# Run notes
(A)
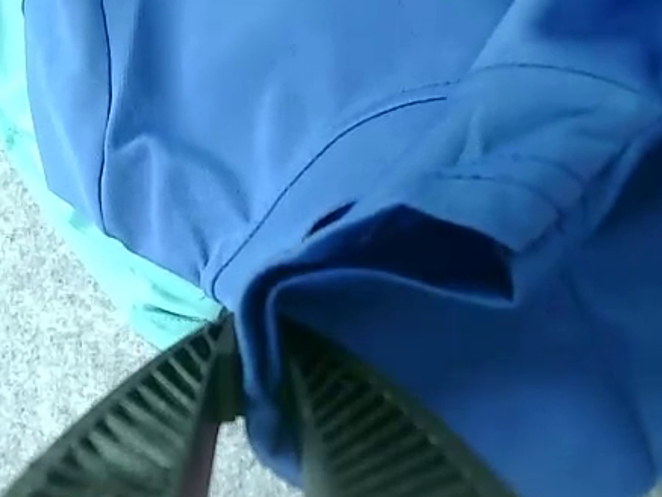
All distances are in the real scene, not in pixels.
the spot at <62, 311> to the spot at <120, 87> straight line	12 cm
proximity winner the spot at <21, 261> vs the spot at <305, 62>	The spot at <305, 62>
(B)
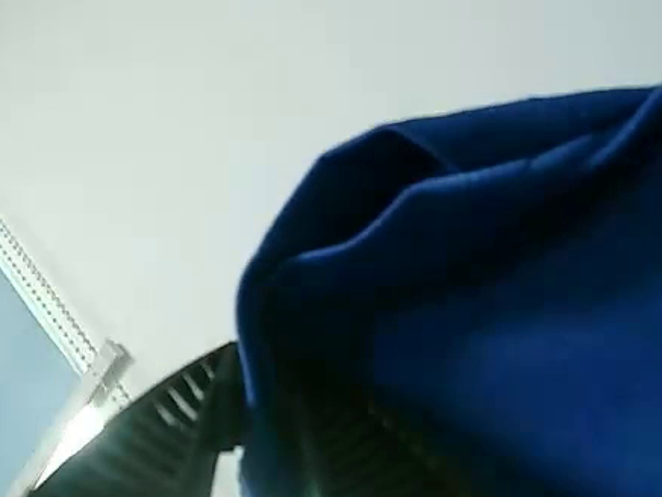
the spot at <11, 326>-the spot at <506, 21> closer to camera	The spot at <506, 21>
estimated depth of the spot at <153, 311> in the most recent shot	64 cm
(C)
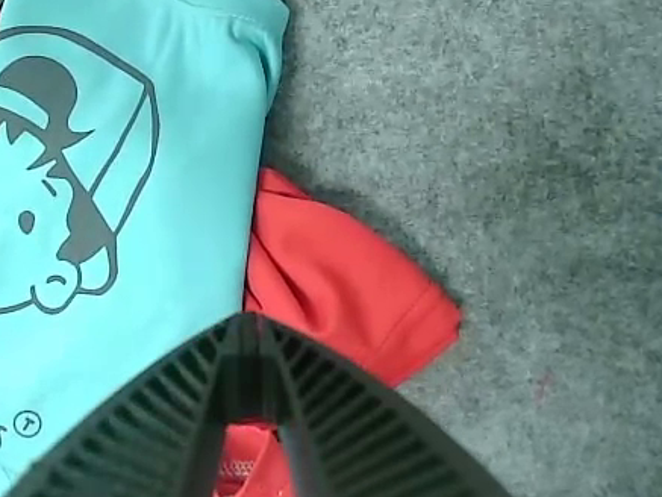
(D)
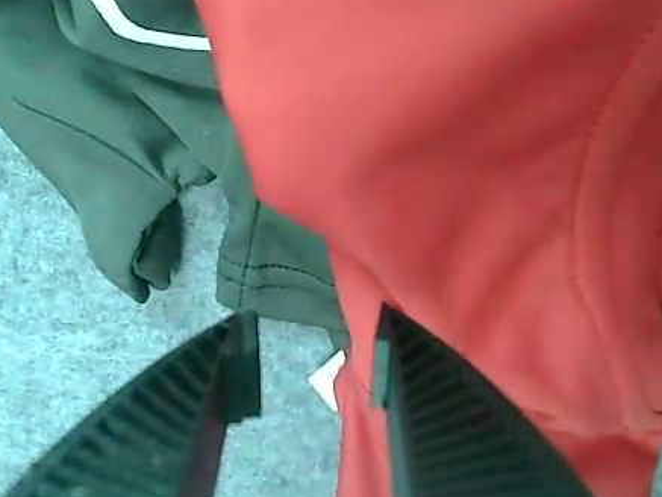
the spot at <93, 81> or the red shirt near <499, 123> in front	The red shirt near <499, 123>
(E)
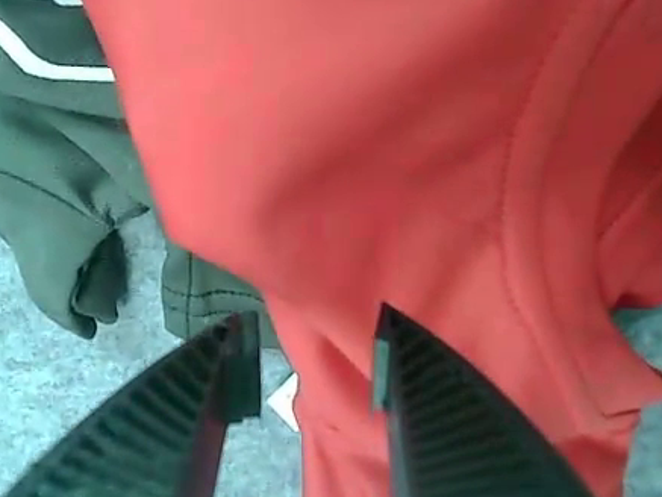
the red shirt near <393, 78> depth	13 cm
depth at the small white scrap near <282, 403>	21 cm
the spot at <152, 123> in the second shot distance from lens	64 cm
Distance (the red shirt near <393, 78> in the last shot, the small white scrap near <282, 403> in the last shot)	12 cm
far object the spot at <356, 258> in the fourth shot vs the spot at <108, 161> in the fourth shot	The spot at <108, 161> in the fourth shot
